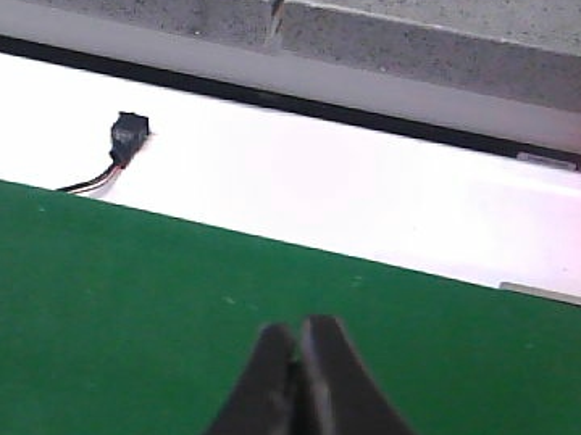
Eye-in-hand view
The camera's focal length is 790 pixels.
Say which is more distant from the camera: point (x=446, y=311) or point (x=68, y=18).
point (x=68, y=18)
Compare point (x=49, y=247) with point (x=178, y=53): which one is closer to the camera?
point (x=49, y=247)
Is point (x=270, y=261) or point (x=409, y=87) the nearer one?
point (x=270, y=261)
What's the distance to point (x=108, y=422) from the camera position (metres)?
0.315 m
How far apart, point to point, are point (x=108, y=422) and point (x=178, y=53) (metres)?
0.302 m
